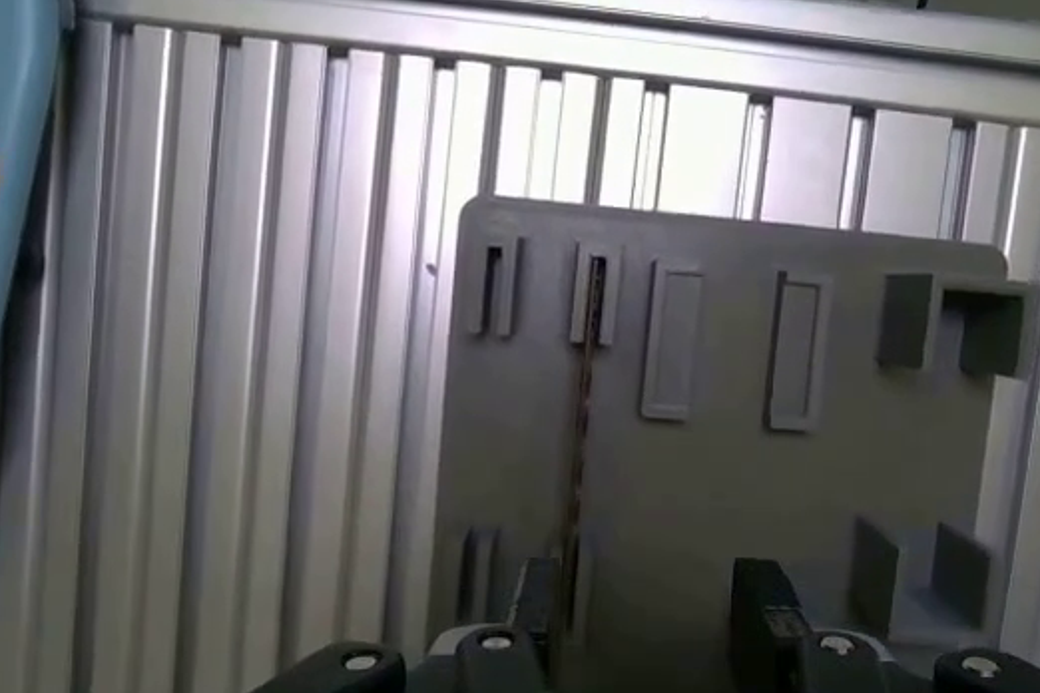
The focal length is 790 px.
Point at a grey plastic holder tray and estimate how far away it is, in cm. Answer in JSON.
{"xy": [791, 385], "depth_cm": 28.9}
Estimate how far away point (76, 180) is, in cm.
29.0
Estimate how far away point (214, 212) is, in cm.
29.8
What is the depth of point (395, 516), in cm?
30.3
